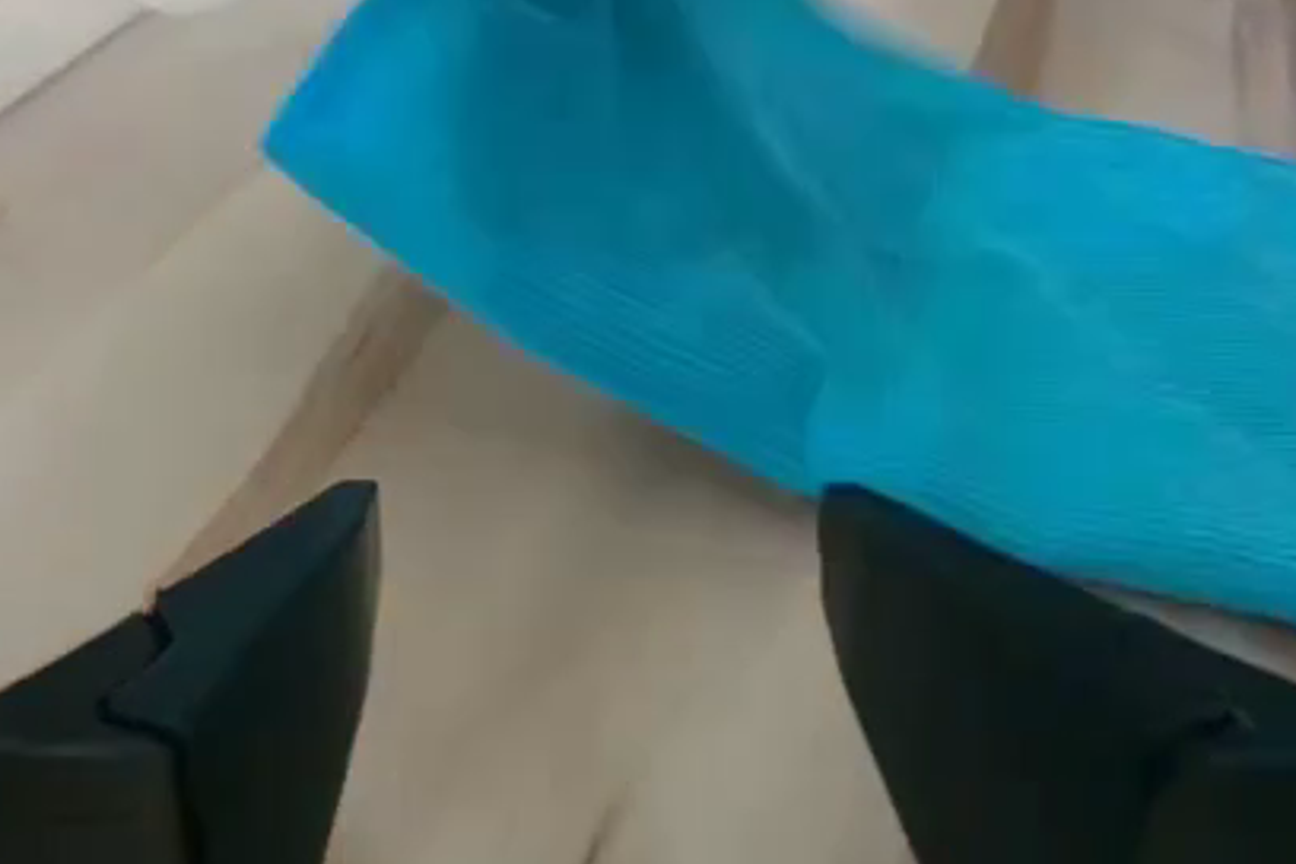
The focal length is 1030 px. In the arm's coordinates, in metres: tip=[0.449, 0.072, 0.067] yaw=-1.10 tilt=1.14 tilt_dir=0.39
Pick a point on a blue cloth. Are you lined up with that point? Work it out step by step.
Blue cloth: pixel (1116, 335)
Where the gripper would land if lowered straight down: (513, 746)
Offset right in the picture: about 0.129 m
Offset up in the picture: about 0.092 m
Picture right, in the arm's axes = (cos(yaw), sin(yaw)) = (cos(-1.10), sin(-1.10)) = (0.454, -0.891)
Picture up, in the arm's axes = (-sin(yaw), cos(yaw)) = (0.891, 0.454)
Move = offset right * picture right + offset up * picture up = 0.129 * (0.454, -0.891) + 0.092 * (0.891, 0.454) = (0.141, -0.073) m
Target = tip + move = (0.449, 0.072) + (0.141, -0.073) = (0.590, -0.001) m
Distance to move = sqrt(0.141^2 + (-0.073)^2) = 0.159 m
Lined up (within 0.02 m)? 0.159 >= 0.02, so no
